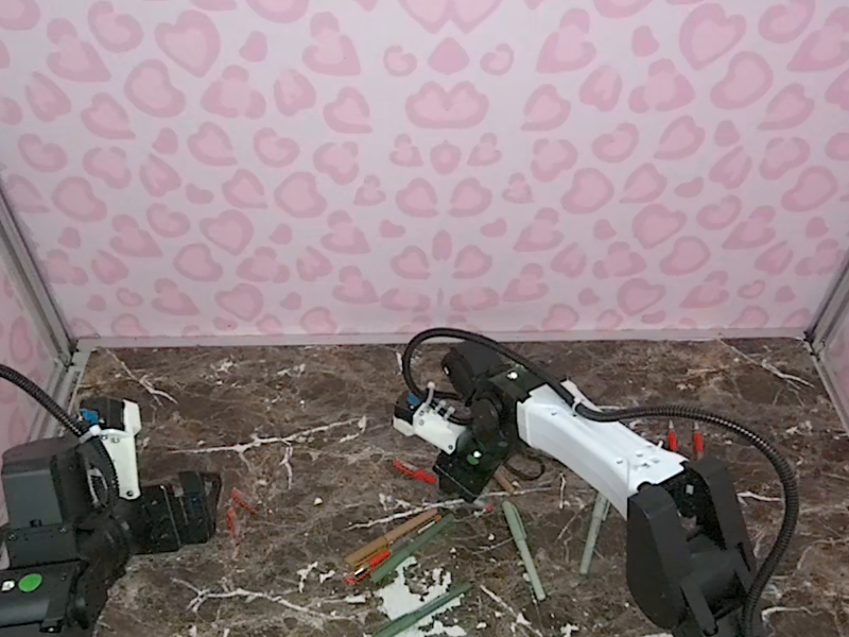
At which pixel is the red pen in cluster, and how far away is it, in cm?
(359, 574), 97.2 cm
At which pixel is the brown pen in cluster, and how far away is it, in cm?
(434, 515), 102.3 cm
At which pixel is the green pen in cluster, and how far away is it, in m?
(411, 547), 0.995 m
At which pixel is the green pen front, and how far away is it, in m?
(462, 589), 0.960 m
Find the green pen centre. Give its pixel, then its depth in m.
(513, 514), 1.025 m
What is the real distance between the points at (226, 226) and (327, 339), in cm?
24.3
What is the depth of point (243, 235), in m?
1.123
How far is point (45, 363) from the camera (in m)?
1.253
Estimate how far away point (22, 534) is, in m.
0.589
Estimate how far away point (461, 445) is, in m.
0.948
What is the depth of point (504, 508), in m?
1.029
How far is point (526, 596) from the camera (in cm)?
95.8
